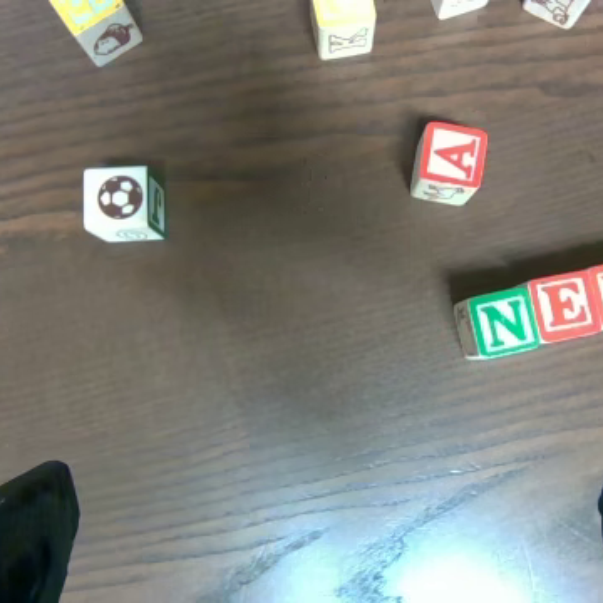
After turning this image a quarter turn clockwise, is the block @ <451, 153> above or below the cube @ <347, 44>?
below
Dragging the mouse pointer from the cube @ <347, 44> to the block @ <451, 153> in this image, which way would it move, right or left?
right
